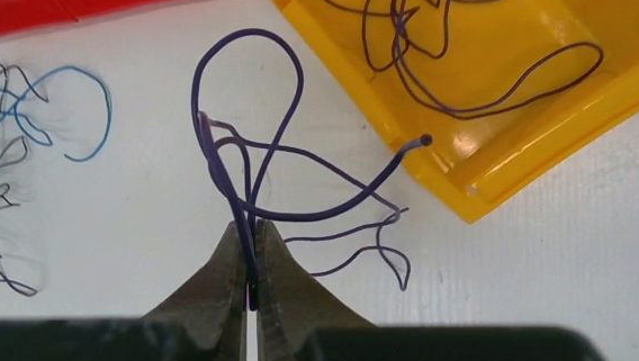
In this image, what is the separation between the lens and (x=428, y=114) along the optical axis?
29.4 cm

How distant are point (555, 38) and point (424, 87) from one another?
71mm

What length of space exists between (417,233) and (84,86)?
26.4 cm

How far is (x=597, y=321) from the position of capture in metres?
0.293

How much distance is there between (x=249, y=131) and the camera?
1.067 ft

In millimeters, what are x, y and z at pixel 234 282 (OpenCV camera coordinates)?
(-17, 19, 92)

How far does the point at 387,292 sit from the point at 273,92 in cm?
14.9

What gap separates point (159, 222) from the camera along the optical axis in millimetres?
348

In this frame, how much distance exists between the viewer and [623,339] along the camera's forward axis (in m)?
0.292

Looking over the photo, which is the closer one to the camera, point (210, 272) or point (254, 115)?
point (210, 272)

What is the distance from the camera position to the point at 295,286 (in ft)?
0.302

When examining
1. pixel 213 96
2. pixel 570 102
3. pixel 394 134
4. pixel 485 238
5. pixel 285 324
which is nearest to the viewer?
pixel 285 324

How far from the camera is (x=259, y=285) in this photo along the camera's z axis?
93 millimetres

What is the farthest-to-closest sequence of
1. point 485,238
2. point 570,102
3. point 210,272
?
point 485,238 → point 570,102 → point 210,272

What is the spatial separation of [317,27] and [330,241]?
14.7cm

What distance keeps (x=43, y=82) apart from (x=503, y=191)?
1.104 ft

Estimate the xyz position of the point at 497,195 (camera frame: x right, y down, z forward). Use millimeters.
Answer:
(90, 7, 263)

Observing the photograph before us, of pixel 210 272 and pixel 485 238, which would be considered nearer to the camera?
pixel 210 272

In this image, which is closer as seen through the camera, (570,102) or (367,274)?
(570,102)

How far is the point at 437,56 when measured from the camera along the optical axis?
11.36 inches

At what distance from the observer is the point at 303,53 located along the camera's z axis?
1.020 feet

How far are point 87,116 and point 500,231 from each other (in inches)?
11.77

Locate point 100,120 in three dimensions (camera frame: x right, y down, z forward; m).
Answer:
(-0.168, -0.046, 0.348)
